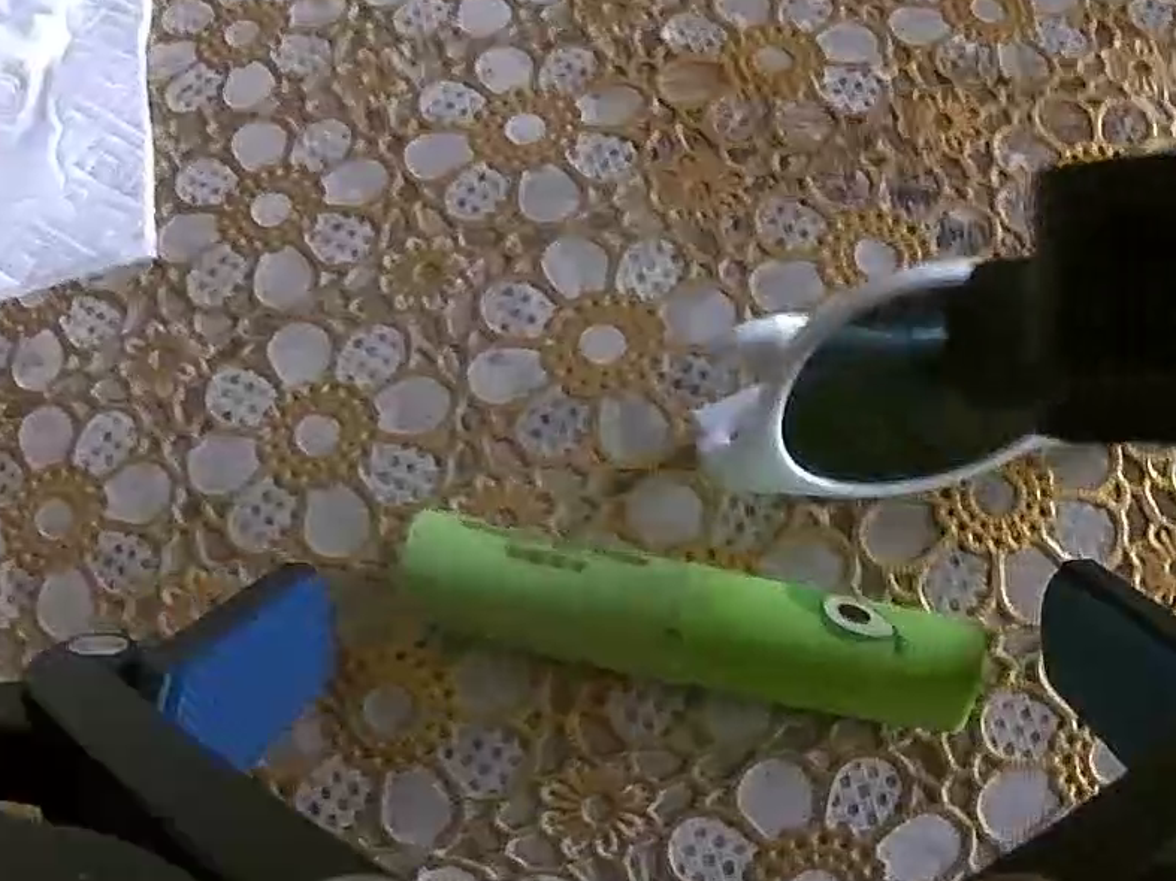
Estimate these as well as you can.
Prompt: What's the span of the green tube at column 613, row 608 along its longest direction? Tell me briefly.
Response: Roughly 0.081 m.

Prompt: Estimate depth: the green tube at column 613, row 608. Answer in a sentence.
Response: The green tube at column 613, row 608 sits about 0.145 m away.

